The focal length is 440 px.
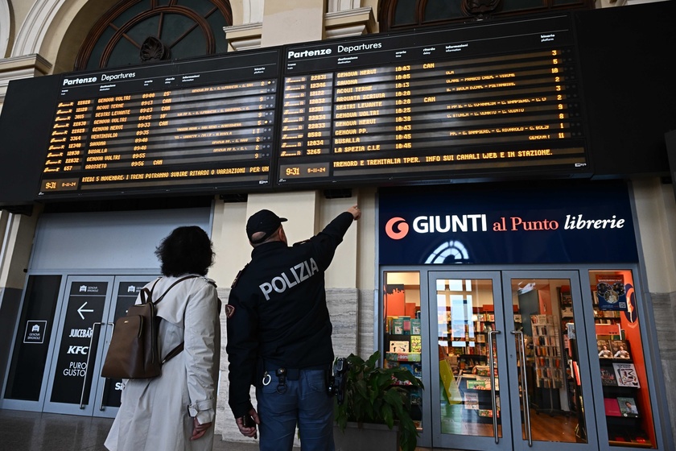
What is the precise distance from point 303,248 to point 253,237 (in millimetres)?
272

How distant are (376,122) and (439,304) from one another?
1.94 meters

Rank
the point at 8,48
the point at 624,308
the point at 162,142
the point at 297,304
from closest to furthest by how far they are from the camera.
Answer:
the point at 297,304 < the point at 624,308 < the point at 162,142 < the point at 8,48

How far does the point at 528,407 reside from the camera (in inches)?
158

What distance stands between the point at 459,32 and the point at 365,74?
1009mm

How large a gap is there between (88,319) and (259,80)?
3.67m

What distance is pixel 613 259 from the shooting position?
13.4 feet

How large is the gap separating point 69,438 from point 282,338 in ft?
11.2

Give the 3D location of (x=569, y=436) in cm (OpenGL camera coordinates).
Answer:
(208, -189, -392)

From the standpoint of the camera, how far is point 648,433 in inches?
150

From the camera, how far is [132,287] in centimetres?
540

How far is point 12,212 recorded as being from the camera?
5.60 meters

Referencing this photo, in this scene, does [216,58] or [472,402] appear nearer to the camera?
[472,402]

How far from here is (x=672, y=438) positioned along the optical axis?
3.66m

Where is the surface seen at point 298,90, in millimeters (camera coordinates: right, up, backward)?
(-423, 1432, -4633)

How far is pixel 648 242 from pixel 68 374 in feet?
21.4

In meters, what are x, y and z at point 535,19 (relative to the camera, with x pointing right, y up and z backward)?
(1.93, 2.01, -4.25)

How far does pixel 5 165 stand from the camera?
5301 millimetres

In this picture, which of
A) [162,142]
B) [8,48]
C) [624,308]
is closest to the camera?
[624,308]

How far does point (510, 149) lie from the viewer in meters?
3.92

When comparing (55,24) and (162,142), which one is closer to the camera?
(162,142)

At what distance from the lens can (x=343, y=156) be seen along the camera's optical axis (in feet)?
14.0

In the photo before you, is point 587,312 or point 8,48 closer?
point 587,312
